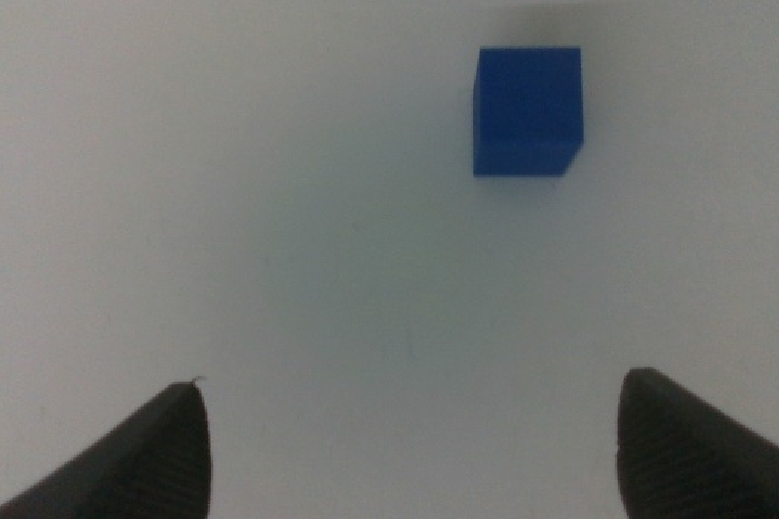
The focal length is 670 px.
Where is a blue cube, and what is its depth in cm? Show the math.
Pixel: (529, 107)
Edge pixels: (528, 48), (528, 174)
Size in the image = 174 − 48 = 126 px
Actual size ≈ 6.5 cm
Distance from the camera = focal length × actual size ÷ size in the image = 670 × 6.5 ÷ 126 = 34.6 cm
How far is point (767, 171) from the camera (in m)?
0.36
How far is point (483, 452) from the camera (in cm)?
34.2
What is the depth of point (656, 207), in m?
0.36
